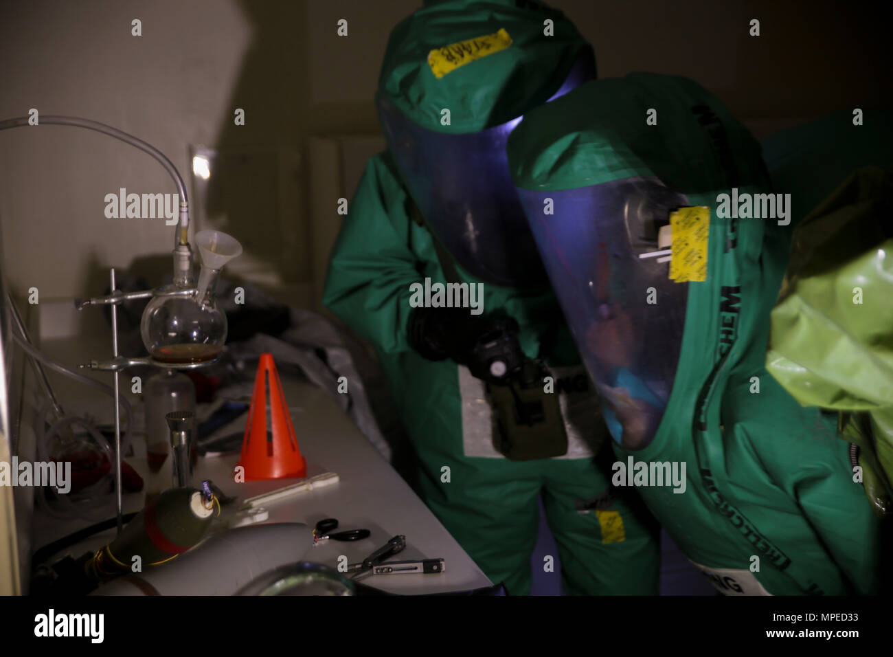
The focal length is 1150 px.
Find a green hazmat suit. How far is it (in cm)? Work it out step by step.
Pixel: (697, 328)
Opposite edges: (590, 85), (801, 593)
Apparent span = √((801 - 590)² + (593 - 85)²) = 550 px
Real span ≈ 78.7 cm
Depth = focal length × real span / apparent span = 1150 × 78.7 / 550 = 164.6 cm
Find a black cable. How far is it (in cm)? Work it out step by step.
Pixel: (75, 539)
Opposite edges: (31, 559), (134, 513)
Apparent span = √((134 - 31)² + (559 - 513)²) = 113 px
Real span ≈ 15.5 cm
Depth = focal length × real span / apparent span = 1150 × 15.5 / 113 = 157.7 cm
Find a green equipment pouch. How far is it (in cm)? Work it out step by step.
Pixel: (527, 416)
Opposite edges: (524, 363), (538, 458)
Apparent span = √((538 - 524)² + (458 - 363)²) = 96 px
Real span ≈ 17.2 cm
Depth = focal length × real span / apparent span = 1150 × 17.2 / 96 = 206.0 cm
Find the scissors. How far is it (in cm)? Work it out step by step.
Pixel: (338, 535)
Opposite edges: (313, 530), (368, 535)
Apparent span = √((368 - 313)² + (535 - 530)²) = 55 px
Real span ≈ 7.6 cm
Depth = focal length × real span / apparent span = 1150 × 7.6 / 55 = 158.9 cm
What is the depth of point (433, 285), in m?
2.23
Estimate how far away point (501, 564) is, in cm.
225.5
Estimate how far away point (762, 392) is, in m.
1.61
